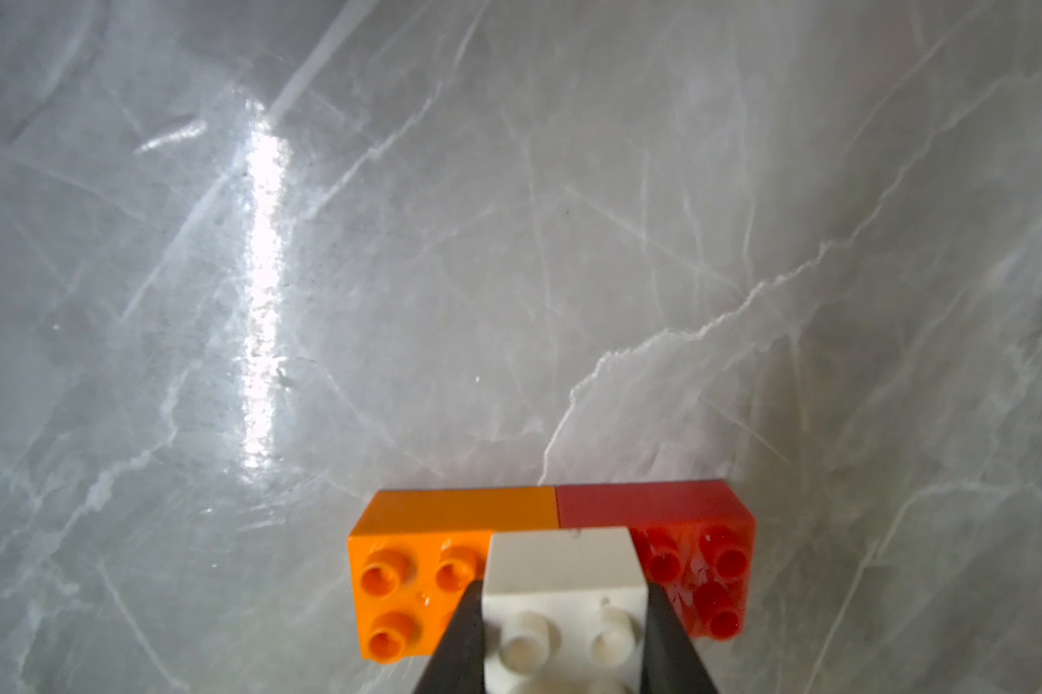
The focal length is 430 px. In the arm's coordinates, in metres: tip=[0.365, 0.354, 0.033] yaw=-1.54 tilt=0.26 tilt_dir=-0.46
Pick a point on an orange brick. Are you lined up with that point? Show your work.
Orange brick: at (417, 578)
Going straight down, the gripper lands at: (569, 606)
Error right in the image ≈ -0.034 m
Error up in the image ≈ 0.004 m
Image right, in the arm's axes = (cos(yaw), sin(yaw)) = (cos(-1.54), sin(-1.54)) = (0.031, -1.000)
Image up, in the arm's axes = (-sin(yaw), cos(yaw)) = (1.000, 0.031)
Move = error right * image right + error up * image up = -0.034 * (0.031, -1.000) + 0.004 * (1.000, 0.031) = (0.003, 0.034) m
New position = tip + move = (0.365, 0.354) + (0.003, 0.034) = (0.368, 0.388) m
Length of the move = sqrt(0.003^2 + 0.034^2) = 0.034 m
Lined up (within 0.02 m)? 0.034 >= 0.02, so no
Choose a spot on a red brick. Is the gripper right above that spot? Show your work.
Red brick: at (700, 565)
Going straight down, the gripper lands at: (569, 606)
Error right in the image ≈ 0.033 m
Error up in the image ≈ 0.003 m
Image right, in the arm's axes = (cos(yaw), sin(yaw)) = (cos(-1.54), sin(-1.54)) = (0.031, -1.000)
Image up, in the arm's axes = (-sin(yaw), cos(yaw)) = (1.000, 0.031)
Move = error right * image right + error up * image up = 0.033 * (0.031, -1.000) + 0.003 * (1.000, 0.031) = (0.004, -0.033) m
New position = tip + move = (0.365, 0.354) + (0.004, -0.033) = (0.369, 0.321) m
Length of the move = sqrt(0.004^2 + (-0.033)^2) = 0.033 m
Lined up (within 0.02 m)? 0.033 >= 0.02, so no
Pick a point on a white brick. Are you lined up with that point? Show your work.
White brick: at (566, 558)
Going straight down, the gripper lands at: (569, 606)
Error right in the image ≈ -0.002 m
Error up in the image ≈ 0.013 m
Image right, in the arm's axes = (cos(yaw), sin(yaw)) = (cos(-1.54), sin(-1.54)) = (0.031, -1.000)
Image up, in the arm's axes = (-sin(yaw), cos(yaw)) = (1.000, 0.031)
Move = error right * image right + error up * image up = -0.002 * (0.031, -1.000) + 0.013 * (1.000, 0.031) = (0.013, 0.002) m
New position = tip + move = (0.365, 0.354) + (0.013, 0.002) = (0.378, 0.356) m
Length of the move = sqrt(0.013^2 + 0.002^2) = 0.013 m
Lined up (within 0.02 m)? 0.013 < 0.02, so yes
